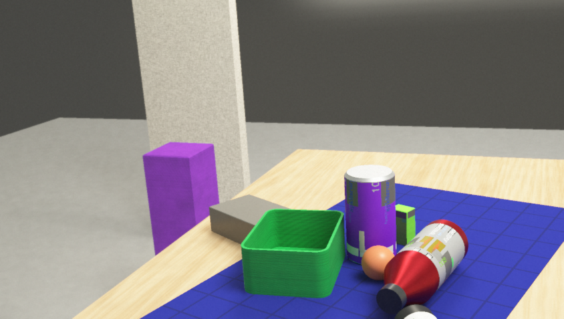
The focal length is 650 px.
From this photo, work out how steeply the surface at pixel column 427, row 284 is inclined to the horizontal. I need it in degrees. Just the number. 81
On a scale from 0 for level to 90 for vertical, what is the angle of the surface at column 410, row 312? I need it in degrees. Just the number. 18
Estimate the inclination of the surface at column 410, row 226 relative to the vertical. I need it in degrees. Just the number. 0
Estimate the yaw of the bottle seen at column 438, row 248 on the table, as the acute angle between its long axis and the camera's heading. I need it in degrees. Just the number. 34
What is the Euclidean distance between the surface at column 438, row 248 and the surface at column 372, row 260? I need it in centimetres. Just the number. 8.2
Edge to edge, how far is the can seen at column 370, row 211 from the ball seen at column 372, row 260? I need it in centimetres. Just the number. 1.0
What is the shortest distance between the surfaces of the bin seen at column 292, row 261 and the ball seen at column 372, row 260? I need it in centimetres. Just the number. 3.1
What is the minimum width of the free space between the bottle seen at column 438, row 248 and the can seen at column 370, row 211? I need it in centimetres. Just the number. 3.0
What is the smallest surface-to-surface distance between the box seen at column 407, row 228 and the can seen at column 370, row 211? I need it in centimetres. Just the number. 2.4
